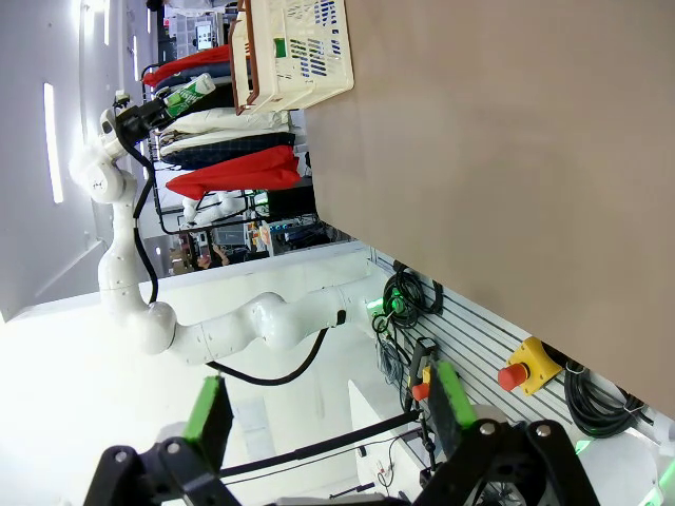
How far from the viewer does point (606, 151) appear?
26.6 cm

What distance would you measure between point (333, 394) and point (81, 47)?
4806 millimetres

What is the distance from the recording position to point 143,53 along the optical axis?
666.9cm

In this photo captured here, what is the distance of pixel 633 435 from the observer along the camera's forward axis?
0.36m

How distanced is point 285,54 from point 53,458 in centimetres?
266.2

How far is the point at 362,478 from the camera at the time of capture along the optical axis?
4.574 feet

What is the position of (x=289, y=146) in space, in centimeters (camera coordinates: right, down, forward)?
(-26.3, -63.6, 203.6)

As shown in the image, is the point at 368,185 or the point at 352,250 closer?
the point at 368,185

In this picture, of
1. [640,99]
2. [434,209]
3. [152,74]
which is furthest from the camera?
[152,74]

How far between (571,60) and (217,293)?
6.564ft

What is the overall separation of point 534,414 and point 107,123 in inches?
43.83

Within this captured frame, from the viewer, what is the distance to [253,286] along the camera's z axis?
6.870ft

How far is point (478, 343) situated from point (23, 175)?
3108mm

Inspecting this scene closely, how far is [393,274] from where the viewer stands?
1071 mm

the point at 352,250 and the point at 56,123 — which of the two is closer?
the point at 352,250

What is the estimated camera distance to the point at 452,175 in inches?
19.71

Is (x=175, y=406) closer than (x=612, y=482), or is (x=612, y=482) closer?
(x=612, y=482)

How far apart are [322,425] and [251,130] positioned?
180.3 centimetres

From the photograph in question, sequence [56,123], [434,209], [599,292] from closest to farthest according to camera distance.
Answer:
[599,292], [434,209], [56,123]

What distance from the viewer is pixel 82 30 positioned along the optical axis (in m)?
3.33

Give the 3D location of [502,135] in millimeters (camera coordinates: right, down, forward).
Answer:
(190, -143, 391)

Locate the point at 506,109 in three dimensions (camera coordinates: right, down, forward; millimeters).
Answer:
(190, -169, 372)

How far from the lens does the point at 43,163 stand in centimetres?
248.2
